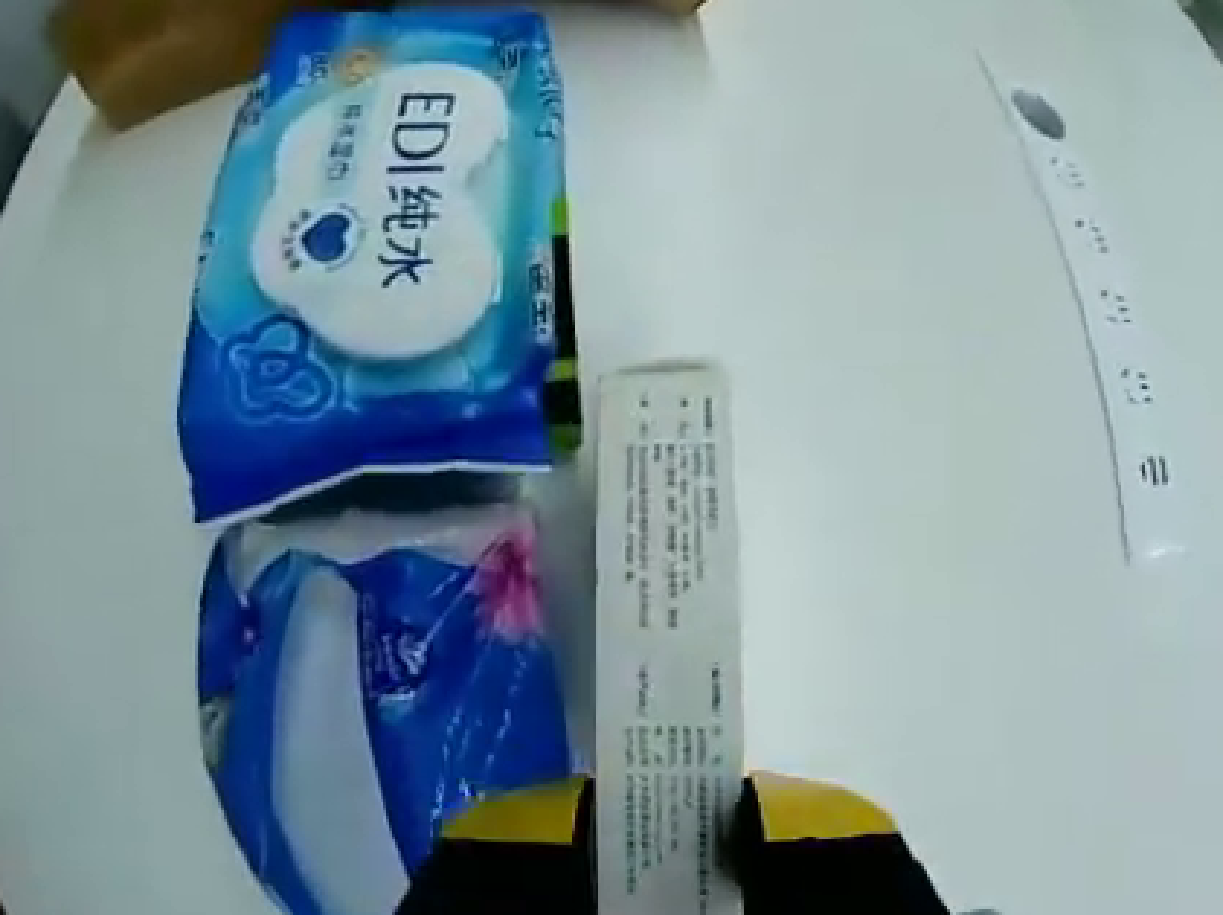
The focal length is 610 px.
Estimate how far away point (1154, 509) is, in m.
0.224
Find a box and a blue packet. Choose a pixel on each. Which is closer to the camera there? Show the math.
Box: at (669, 625), depth ≈ 11.4 cm
Blue packet: at (370, 326), depth ≈ 13.8 cm
Comparison: 11.4 < 13.8
Closer: box
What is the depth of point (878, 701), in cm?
19.0
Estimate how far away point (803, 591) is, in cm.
19.0
